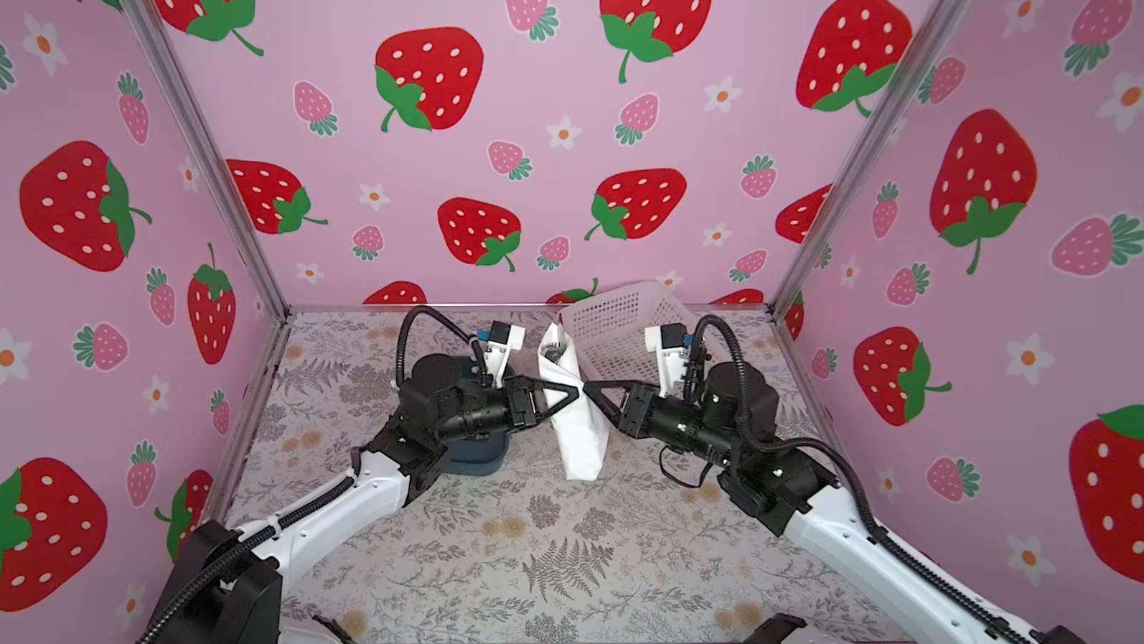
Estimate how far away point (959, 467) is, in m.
0.779
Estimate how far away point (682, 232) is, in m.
1.123
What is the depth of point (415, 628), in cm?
80.7
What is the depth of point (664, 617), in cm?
81.3
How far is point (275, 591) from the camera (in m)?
0.428
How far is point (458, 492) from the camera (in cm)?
95.1
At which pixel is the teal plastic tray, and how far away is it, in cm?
(481, 457), 91.4 cm
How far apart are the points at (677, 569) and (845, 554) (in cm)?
41.3
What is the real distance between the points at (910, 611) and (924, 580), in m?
0.029
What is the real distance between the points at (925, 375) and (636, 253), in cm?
56.5
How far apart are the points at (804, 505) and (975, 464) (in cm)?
45.7
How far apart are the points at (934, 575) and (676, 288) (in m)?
0.875
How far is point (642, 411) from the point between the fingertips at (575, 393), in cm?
11.2
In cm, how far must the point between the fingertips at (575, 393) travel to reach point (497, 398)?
11.2
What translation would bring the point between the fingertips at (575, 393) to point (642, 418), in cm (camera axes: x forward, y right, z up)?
-8.7, 6.7, -2.5
